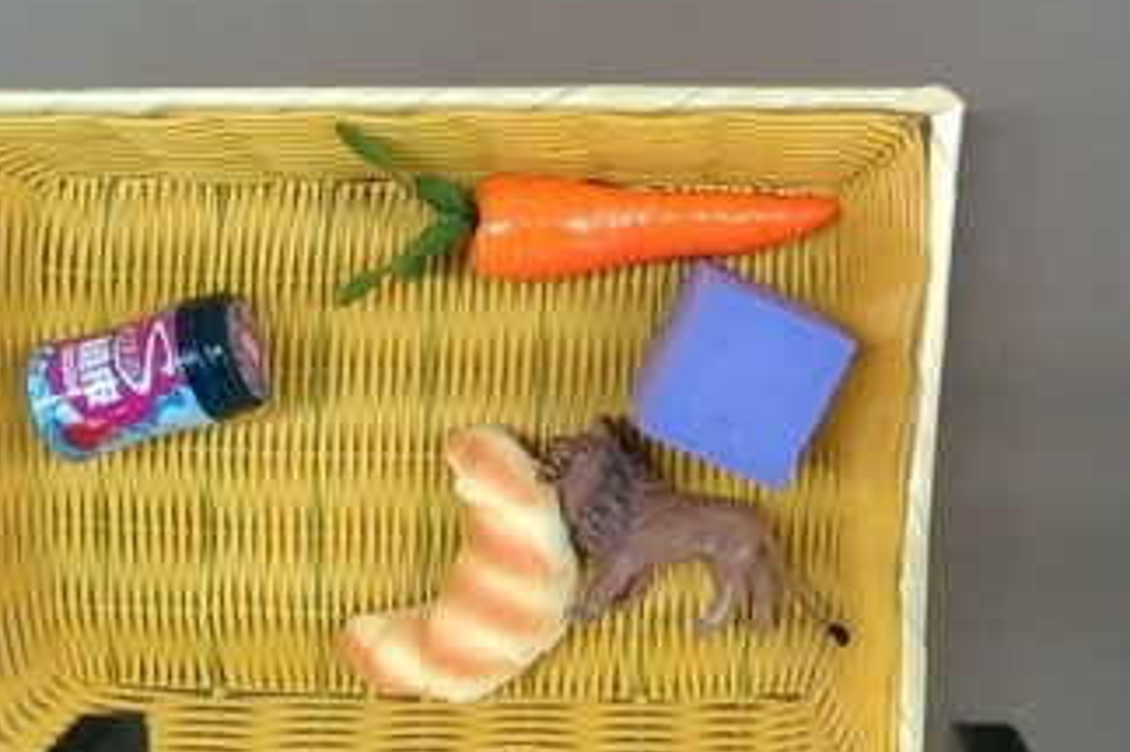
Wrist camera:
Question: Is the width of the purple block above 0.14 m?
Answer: no

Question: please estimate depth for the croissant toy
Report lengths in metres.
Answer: 0.532 m

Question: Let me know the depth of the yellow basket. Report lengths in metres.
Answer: 0.563 m

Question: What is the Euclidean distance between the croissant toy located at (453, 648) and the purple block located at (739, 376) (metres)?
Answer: 0.162 m

